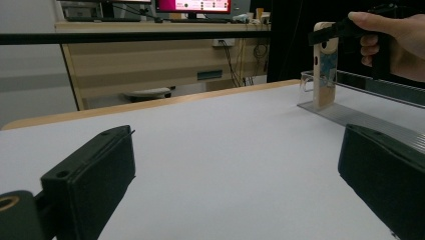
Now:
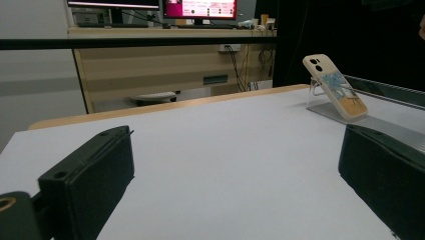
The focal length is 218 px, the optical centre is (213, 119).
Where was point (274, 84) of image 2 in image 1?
[268, 79]
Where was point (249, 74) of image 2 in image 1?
[243, 69]
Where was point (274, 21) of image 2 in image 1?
[269, 15]
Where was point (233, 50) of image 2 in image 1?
[227, 45]
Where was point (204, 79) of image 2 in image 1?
[198, 74]
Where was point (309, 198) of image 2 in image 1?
[292, 203]
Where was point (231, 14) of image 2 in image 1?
[225, 8]
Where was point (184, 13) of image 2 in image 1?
[178, 7]
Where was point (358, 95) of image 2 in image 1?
[350, 91]
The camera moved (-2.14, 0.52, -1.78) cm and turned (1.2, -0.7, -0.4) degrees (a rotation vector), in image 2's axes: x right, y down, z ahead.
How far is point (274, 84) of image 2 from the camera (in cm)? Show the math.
In image 1: (268, 79)
Lens distortion: small
Corrected for the turn = (268, 79) rotated by (-1.2, 0.7, 0.4) degrees = (271, 84)
Parallax in x = 271 − 274 = -3 px, too small to triangulate
Depth by eye ≈ 163.2 cm
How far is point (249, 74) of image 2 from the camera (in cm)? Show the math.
In image 1: (243, 69)
Lens distortion: small
Corrected for the turn = (243, 69) rotated by (-1.2, 0.7, 0.4) degrees = (246, 74)
Parallax in x = 246 − 249 = -3 px, too small to triangulate
Depth by eye ≈ 181.4 cm
